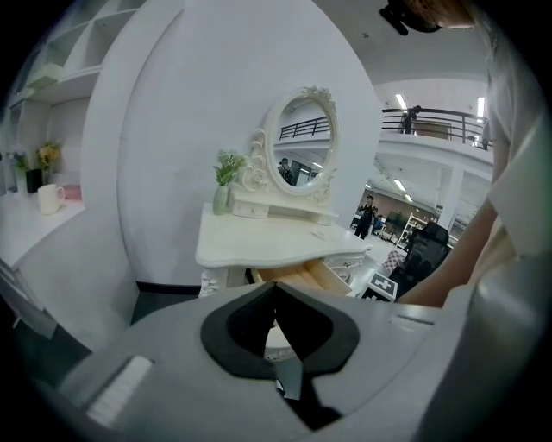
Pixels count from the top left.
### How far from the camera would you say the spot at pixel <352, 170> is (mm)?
1042

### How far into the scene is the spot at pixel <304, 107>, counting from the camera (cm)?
66

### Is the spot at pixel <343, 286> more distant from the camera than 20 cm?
yes

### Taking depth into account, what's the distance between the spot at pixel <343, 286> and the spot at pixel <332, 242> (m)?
0.24

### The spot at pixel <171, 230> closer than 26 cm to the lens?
no

